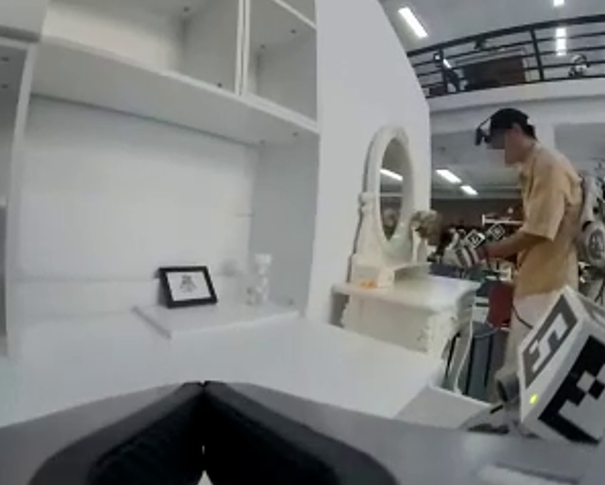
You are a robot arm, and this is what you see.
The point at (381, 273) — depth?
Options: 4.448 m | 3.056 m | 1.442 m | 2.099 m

1.442 m

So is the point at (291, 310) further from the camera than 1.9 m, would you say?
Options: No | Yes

No

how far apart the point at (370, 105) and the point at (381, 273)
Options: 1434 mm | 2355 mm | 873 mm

873 mm

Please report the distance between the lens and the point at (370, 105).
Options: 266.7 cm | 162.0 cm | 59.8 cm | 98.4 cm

162.0 cm

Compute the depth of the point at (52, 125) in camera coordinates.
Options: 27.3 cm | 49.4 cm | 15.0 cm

49.4 cm

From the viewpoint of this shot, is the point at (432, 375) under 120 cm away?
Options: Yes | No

Yes

